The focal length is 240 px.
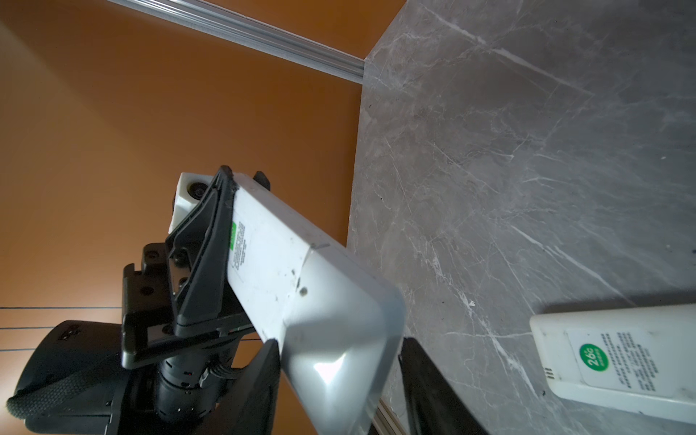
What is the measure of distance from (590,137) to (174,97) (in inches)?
27.47

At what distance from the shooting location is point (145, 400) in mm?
195

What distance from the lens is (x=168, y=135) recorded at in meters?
0.546

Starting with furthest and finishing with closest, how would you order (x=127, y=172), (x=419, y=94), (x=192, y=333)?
(x=127, y=172), (x=419, y=94), (x=192, y=333)

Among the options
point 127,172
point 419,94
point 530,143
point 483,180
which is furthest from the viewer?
point 127,172

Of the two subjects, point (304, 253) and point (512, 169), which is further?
point (512, 169)

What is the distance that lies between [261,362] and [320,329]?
0.069 feet

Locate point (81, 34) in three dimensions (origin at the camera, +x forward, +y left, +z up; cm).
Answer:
(49.7, 52.8, 33.5)

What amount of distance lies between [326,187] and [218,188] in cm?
53.1

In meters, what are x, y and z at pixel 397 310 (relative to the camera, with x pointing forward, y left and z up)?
(0.069, -0.016, -0.026)

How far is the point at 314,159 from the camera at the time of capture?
65.6cm

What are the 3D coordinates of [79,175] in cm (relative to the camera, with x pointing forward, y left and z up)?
(49.4, 52.6, 6.6)

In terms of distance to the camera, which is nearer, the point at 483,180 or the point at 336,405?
the point at 336,405

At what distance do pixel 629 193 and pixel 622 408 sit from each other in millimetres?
128

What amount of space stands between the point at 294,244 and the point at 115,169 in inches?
24.74

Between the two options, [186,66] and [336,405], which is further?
[186,66]

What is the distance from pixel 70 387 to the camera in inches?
6.35

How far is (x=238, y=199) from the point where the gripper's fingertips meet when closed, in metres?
0.086

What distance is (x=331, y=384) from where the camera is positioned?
0.076 metres

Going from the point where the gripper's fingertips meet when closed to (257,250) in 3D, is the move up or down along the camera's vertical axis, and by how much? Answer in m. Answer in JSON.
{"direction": "up", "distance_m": 0.033}

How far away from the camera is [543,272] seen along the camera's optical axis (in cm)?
20.9

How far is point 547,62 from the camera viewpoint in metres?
0.227

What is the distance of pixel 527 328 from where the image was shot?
21.6 cm

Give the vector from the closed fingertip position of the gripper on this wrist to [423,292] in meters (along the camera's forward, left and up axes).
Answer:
(0.254, -0.120, -0.059)

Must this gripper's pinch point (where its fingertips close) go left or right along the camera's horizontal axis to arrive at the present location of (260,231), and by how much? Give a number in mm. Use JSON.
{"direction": "left", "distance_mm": 35}

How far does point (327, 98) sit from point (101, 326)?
2.059 ft

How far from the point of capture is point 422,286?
352mm
